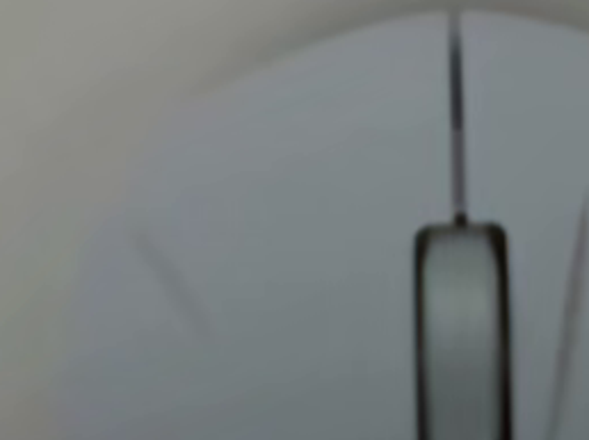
Judging by eye, the spot at (334, 183) is 9 centimetres from the camera.
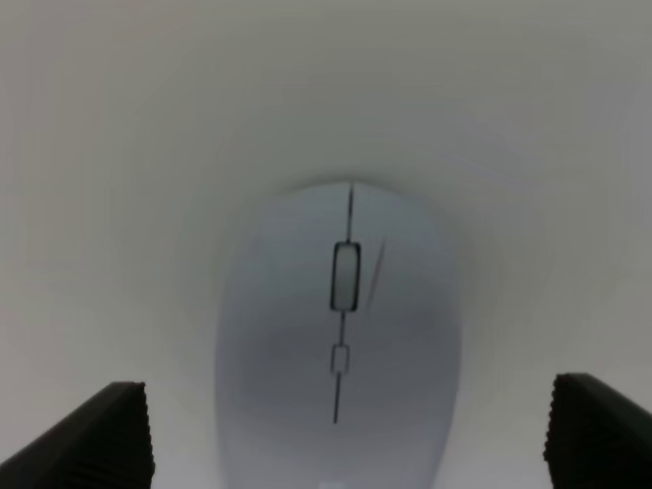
Judging by eye, the spot at (580, 25) is 16 centimetres from the camera.
